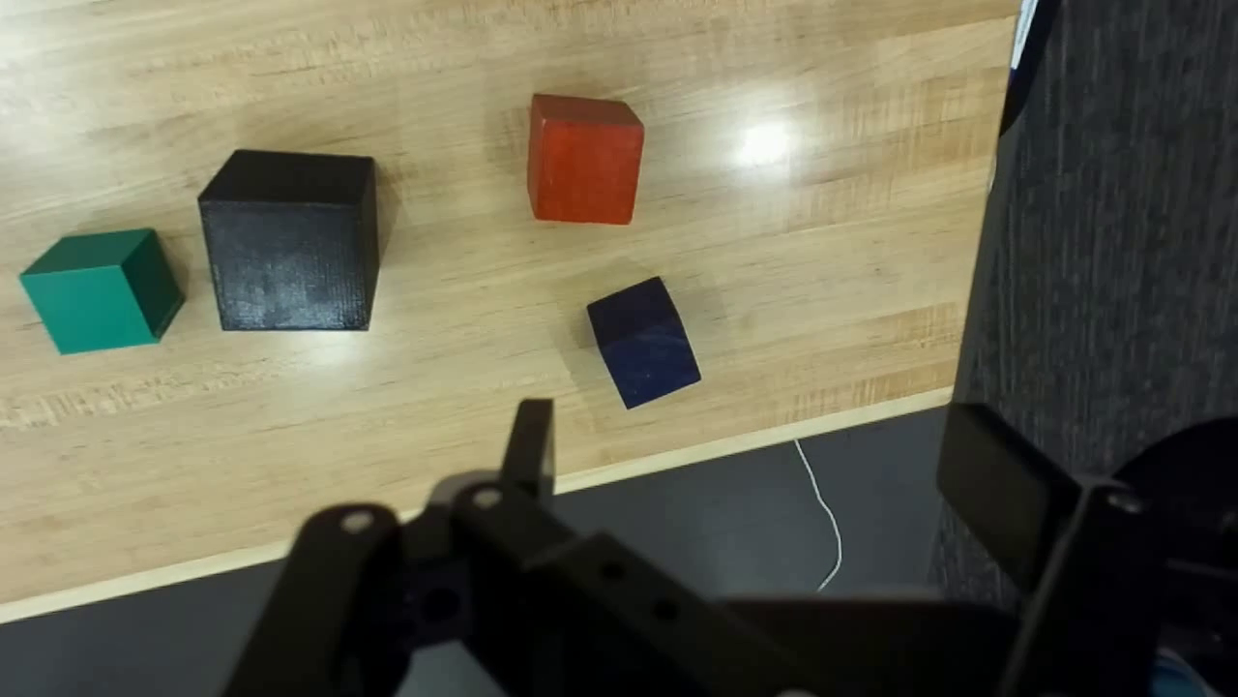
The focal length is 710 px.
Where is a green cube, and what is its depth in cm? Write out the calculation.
Position in the image: (102, 291)
Edges: (95, 234), (109, 349)
Size in the image = √((109 − 95)² + (349 − 234)²) = 116 px
Real size ≈ 6.0 cm
Distance from the camera = focal length × real size ÷ size in the image = 710 × 6.0 ÷ 116 = 36.7 cm
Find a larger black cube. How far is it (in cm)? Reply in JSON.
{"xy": [291, 253], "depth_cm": 31.6}
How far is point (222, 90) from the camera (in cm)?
34.0
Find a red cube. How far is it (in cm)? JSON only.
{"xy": [587, 160], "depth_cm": 33.8}
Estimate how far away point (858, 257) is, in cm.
46.5
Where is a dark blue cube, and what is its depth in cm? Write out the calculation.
Position in the image: (644, 343)
Edges: (621, 291), (665, 395)
Size in the image = √((665 − 621)² + (395 − 291)²) = 113 px
Real size ≈ 6.9 cm
Distance from the camera = focal length × real size ÷ size in the image = 710 × 6.9 ÷ 113 = 43.4 cm
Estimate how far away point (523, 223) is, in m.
0.405
